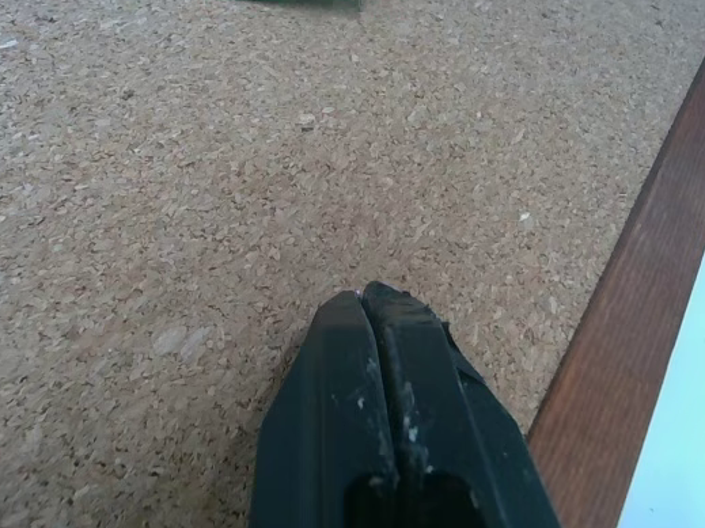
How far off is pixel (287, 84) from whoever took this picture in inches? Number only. 5.5
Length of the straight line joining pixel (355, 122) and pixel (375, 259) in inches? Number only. 1.6
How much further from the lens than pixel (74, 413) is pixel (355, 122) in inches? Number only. 1.9
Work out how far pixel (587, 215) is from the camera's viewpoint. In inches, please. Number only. 5.3
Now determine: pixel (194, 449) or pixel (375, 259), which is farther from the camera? pixel (375, 259)
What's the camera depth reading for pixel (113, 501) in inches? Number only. 3.2
